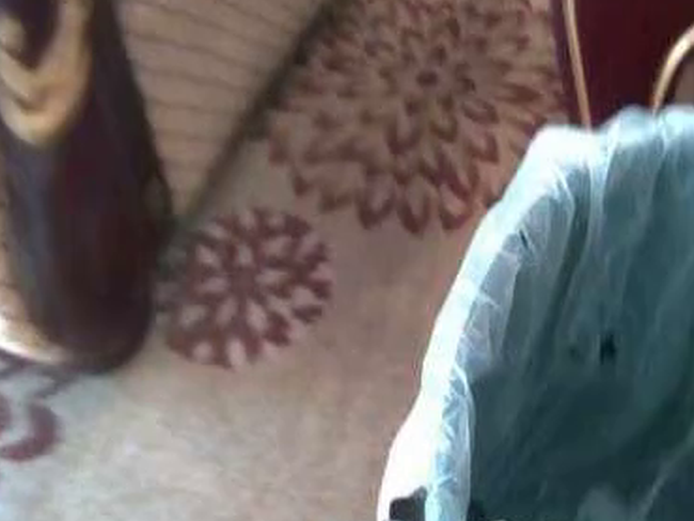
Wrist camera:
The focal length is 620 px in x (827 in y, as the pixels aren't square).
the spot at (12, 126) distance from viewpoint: 0.52 m
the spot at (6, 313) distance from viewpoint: 0.60 m
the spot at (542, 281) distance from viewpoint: 0.20 m
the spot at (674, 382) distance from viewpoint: 0.23 m
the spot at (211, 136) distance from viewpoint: 0.78 m
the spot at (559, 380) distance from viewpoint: 0.22 m
